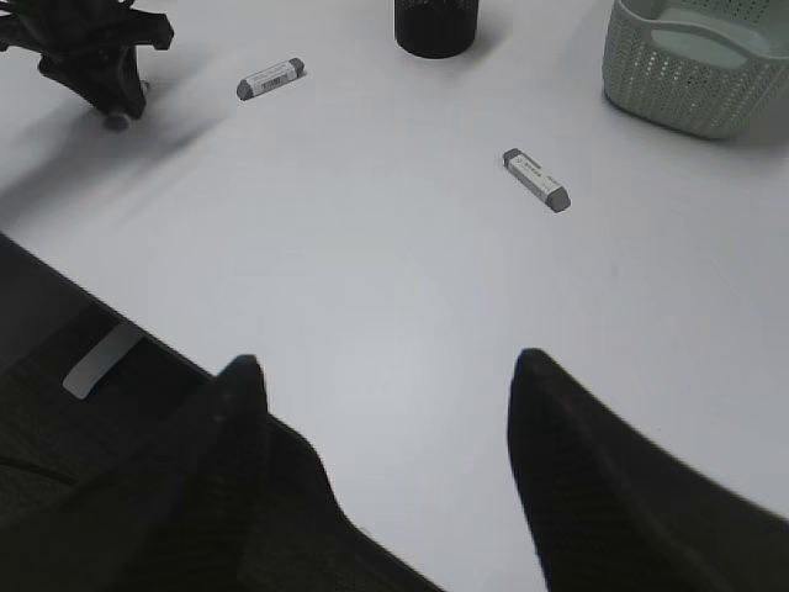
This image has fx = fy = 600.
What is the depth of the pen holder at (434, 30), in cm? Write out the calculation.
Actual size: about 7.2 cm
Edge pixels: (396, 29), (475, 29)
Apparent size = 475 - 396 = 79 px
Depth = focal length * actual size / apparent size = 600 * 7.2 / 79 = 54.7 cm
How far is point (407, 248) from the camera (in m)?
0.43
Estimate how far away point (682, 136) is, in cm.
49.8
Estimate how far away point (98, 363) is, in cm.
109.5
